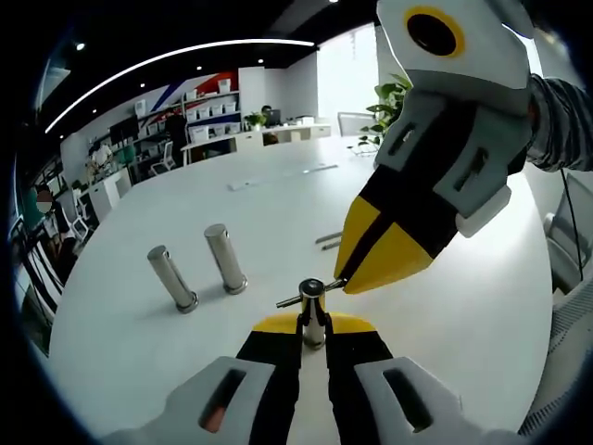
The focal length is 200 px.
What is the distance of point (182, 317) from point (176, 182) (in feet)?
1.883

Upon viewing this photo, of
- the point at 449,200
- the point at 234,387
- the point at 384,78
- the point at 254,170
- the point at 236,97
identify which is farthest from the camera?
the point at 236,97

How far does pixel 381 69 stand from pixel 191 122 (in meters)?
4.292

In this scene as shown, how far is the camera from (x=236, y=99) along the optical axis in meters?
4.107

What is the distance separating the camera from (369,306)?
0.151 meters

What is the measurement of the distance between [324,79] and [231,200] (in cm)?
435.0

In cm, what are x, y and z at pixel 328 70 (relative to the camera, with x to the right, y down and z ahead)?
(40.3, -327.0, 313.9)

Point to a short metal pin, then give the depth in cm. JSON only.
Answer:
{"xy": [313, 315], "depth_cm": 10.2}

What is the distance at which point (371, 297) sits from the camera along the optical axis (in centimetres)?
16.0

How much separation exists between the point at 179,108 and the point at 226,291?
18.163ft

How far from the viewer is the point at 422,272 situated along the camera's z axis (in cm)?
17.7

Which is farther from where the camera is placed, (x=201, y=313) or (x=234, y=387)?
(x=201, y=313)

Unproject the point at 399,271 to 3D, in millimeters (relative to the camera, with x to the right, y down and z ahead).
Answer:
(42, 20, 82)

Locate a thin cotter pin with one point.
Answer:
(294,298)

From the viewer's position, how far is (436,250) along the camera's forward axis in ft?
0.244

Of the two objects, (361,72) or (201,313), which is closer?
(201,313)

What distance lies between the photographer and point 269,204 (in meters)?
0.330

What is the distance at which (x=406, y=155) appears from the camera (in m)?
0.090

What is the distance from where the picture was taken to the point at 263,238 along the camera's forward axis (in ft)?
0.799
